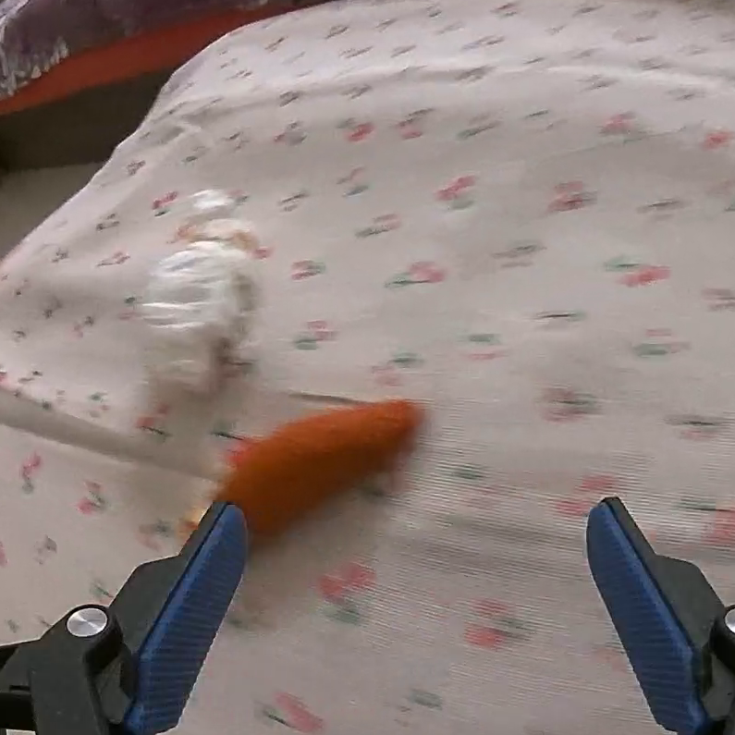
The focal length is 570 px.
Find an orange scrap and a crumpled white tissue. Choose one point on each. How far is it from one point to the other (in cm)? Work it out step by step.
Orange scrap: at (326, 462), depth ≈ 16.0 cm
Crumpled white tissue: at (194, 314), depth ≈ 18.3 cm
Gap across the image ≈ 6.7 cm
Depth gap = 18.3 − 16.0 = 2.3 cm
Total distance = √(gap across the image² + depth gap²) = √(6.7² + 2.3²) = 7.1 cm
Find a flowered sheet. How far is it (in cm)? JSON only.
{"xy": [605, 277], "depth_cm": 18.3}
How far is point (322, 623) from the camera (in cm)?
15.0
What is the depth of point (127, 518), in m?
0.181
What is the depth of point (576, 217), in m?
0.198
